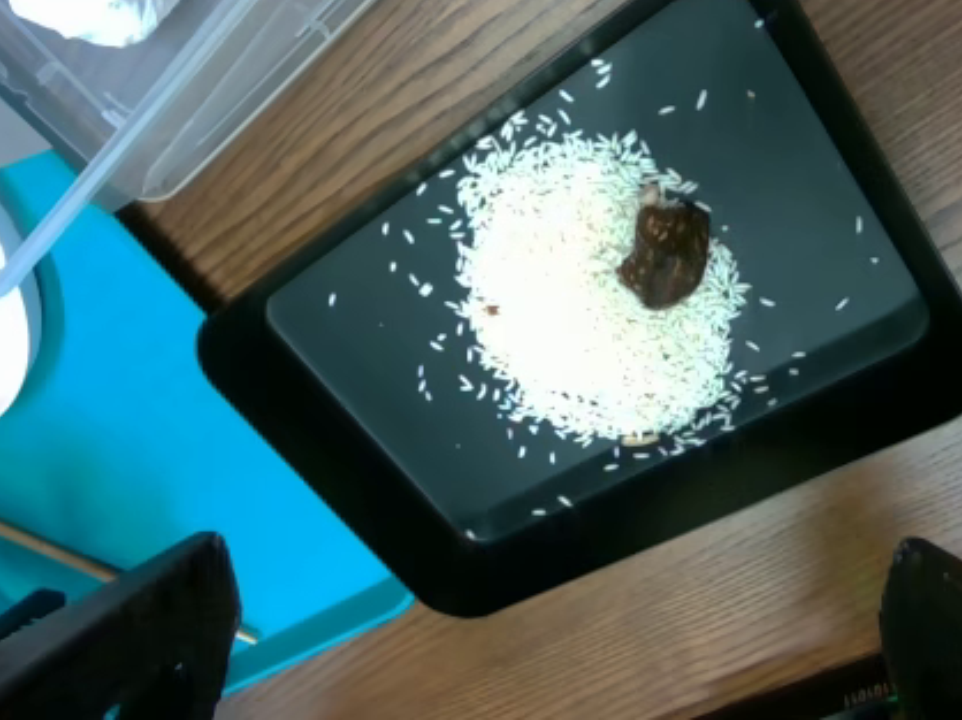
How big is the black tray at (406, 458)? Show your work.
Actual size ≈ 27.5 cm
Opposite edges: (305, 477), (880, 156)
Size in pixels = √((880 - 305)² + (477 - 156)²) = 659 px
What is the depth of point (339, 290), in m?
0.335
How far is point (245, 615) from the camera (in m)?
0.445
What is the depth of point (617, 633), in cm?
40.9
